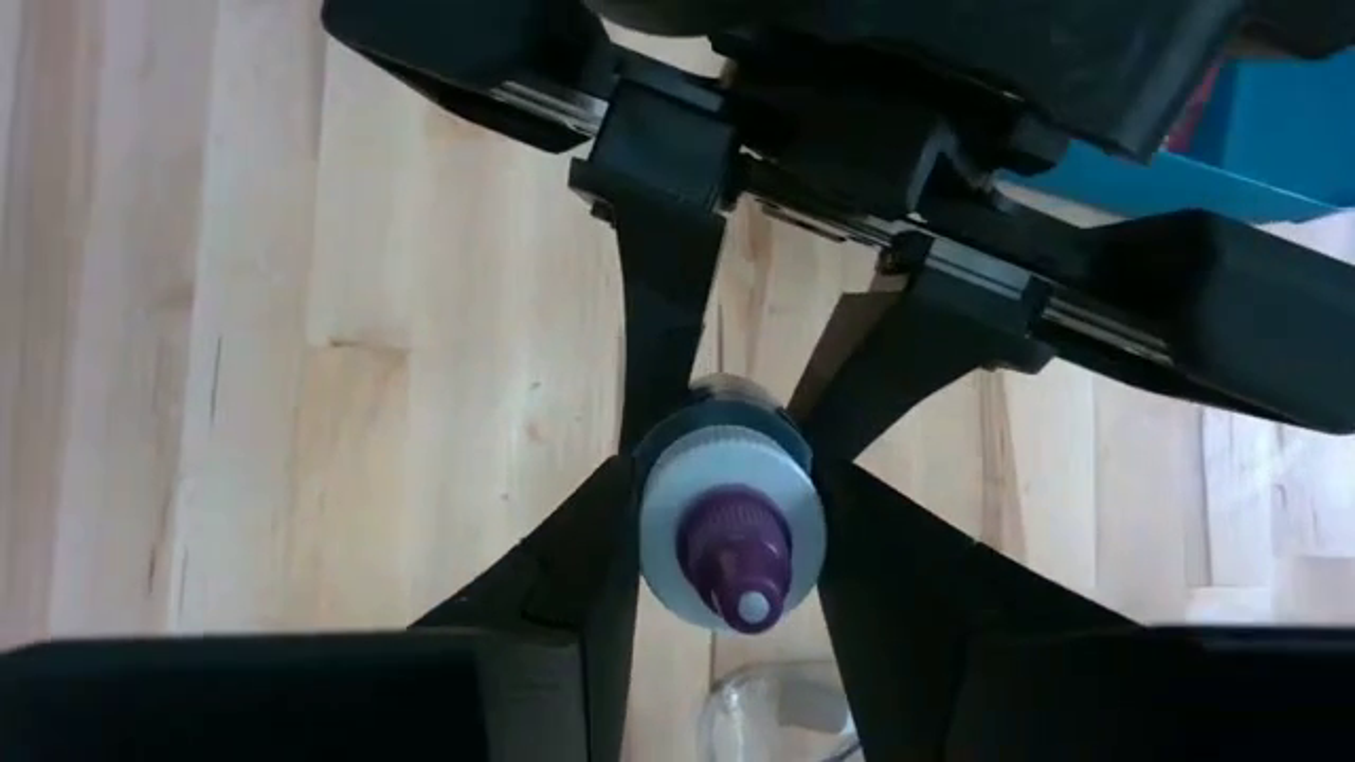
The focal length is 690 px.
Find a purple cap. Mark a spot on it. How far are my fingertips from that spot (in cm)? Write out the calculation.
Where the fingertips would meet: at (740, 493), depth ≈ 10.9 cm
Purple cap: at (731, 532), depth ≈ 8.6 cm
Ahead = object depth - fingertip depth = 8.6 - 10.9 = -2.3 cm
Right of the fingertips ≈ -0.3 cm
Down from the fingertips ≈ 0.1 cm
Total distance = sqrt(ahead^2 + right^2 + down^2) = sqrt((-2.3)^2 + (-0.3)^2 + 0.1^2) = 2.3 cm
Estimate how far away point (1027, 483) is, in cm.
30.9
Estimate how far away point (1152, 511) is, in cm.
31.3
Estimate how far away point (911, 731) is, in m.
0.072
